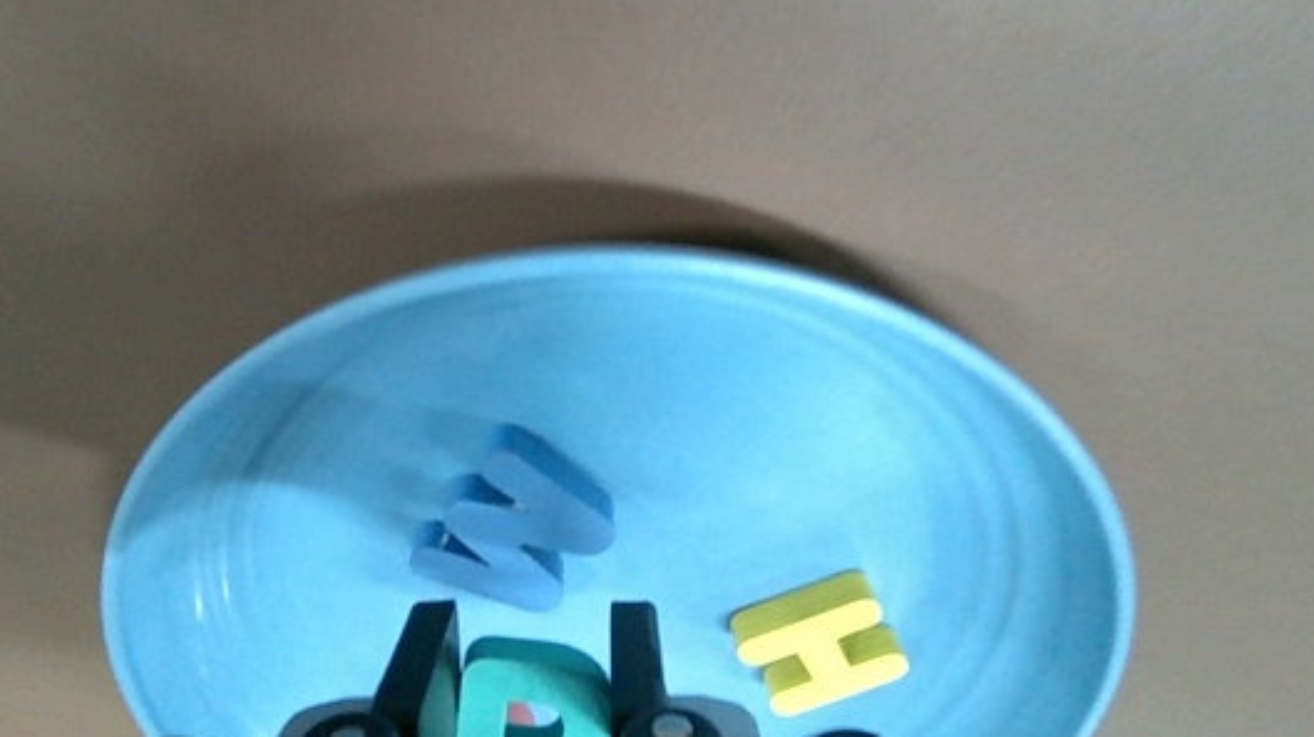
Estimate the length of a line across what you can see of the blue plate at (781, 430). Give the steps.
Real size: about 17.3 cm
Edges: (129, 486), (1128, 550)
Size in pixels = sqrt((1128 - 129)^2 + (550 - 486)^2) = 1001 px
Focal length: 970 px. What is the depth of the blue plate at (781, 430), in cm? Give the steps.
Distance from the camera = focal length * real size / size in pixels = 970 * 17.3 / 1001 = 16.8 cm
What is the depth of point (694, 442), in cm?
18.3
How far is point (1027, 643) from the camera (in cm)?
20.1
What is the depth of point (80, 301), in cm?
17.0
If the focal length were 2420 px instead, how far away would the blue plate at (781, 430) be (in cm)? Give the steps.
Distance from the camera = focal length * real size / size in pixels = 2420 * 17.3 / 1001 = 41.8 cm
